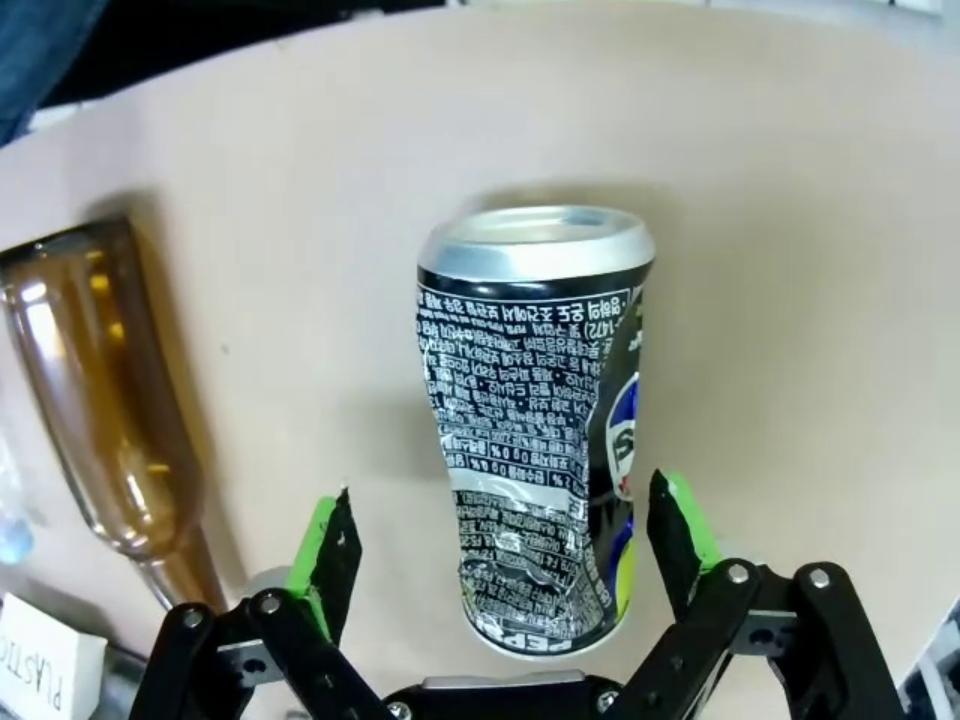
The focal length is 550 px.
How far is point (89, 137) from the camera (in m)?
0.15
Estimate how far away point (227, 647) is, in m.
0.09
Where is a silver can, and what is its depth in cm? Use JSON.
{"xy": [531, 291], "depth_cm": 9.8}
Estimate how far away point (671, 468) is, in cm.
16.2
